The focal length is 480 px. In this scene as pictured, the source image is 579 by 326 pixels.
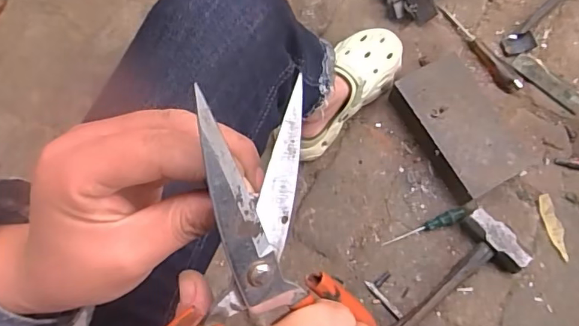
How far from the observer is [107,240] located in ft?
0.672

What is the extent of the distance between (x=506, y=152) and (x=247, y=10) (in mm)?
520

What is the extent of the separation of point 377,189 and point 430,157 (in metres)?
0.104

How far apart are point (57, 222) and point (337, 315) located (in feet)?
0.421

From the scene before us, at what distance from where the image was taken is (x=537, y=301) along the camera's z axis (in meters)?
0.699

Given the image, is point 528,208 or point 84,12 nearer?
point 528,208

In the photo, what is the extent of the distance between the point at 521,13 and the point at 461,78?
20.2 centimetres

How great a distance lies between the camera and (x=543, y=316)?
692mm

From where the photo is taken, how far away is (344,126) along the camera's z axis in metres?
0.804

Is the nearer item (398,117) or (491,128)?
(491,128)

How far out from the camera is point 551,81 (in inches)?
31.33

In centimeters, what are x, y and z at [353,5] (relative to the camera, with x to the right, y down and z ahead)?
(11.6, -28.7, 87.4)

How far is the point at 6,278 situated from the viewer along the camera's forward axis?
0.242m

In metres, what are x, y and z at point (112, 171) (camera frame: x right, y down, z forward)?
(-0.070, 0.003, 0.190)

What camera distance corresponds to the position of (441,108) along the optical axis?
2.445ft

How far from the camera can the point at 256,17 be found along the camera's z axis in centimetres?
34.4

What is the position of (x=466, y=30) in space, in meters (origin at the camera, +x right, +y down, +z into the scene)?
(0.308, -0.232, 0.838)

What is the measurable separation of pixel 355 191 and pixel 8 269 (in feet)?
1.902

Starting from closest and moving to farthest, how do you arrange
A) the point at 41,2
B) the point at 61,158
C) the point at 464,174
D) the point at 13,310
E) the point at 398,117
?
the point at 61,158 < the point at 13,310 < the point at 464,174 < the point at 398,117 < the point at 41,2

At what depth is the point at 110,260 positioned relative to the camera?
205 millimetres

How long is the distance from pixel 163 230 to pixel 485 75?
74.0 cm

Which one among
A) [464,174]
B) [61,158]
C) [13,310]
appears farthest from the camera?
[464,174]

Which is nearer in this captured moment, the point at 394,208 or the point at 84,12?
the point at 394,208
